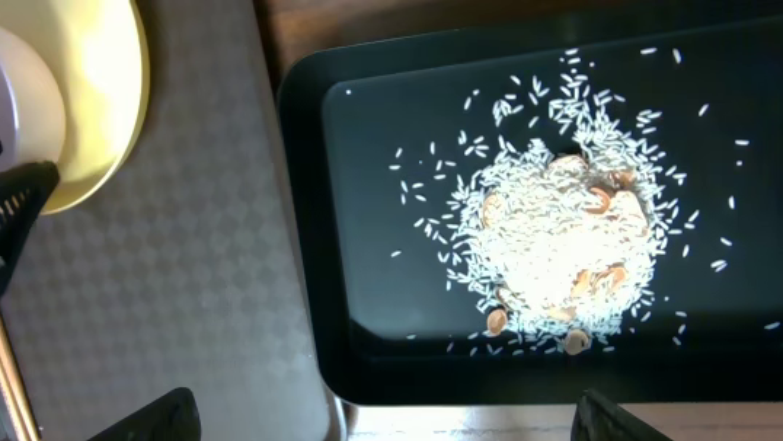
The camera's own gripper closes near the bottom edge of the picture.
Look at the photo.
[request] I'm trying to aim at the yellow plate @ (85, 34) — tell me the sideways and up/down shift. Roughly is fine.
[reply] Left: 175 millimetres / up: 78 millimetres
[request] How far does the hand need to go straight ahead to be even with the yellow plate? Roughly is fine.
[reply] Around 232 millimetres
